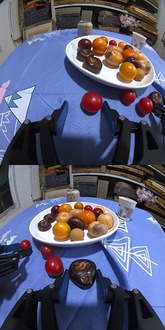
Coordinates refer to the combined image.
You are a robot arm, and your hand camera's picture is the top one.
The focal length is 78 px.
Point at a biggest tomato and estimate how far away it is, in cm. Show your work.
Pixel: (92, 101)
Edge pixels: (81, 98), (101, 105)
Size in pixels = √((101 - 81)² + (105 - 98)²) = 21 px
Physical size ≈ 3.0 cm
Distance = focal length × physical size / size in pixels = 78 × 3.0 / 21 = 11.1 cm
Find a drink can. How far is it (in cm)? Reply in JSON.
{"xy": [84, 30], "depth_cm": 26.3}
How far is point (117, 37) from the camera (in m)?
0.364
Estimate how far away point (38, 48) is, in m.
0.257
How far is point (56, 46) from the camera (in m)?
0.263
